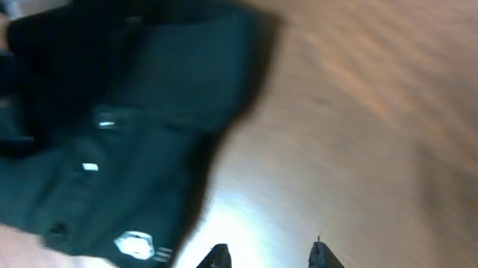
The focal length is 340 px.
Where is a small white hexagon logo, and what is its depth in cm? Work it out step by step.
Location: (133, 242)
Opposite edges: (116, 239), (154, 249)
Size in the image = √((154 − 116)² + (249 − 239)²) = 39 px
Real size ≈ 2.7 cm
Distance from the camera = focal length × real size / size in the image = 340 × 2.7 / 39 = 23.5 cm
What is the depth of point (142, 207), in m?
0.23
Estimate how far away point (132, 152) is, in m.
0.23
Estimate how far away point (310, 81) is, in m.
0.26
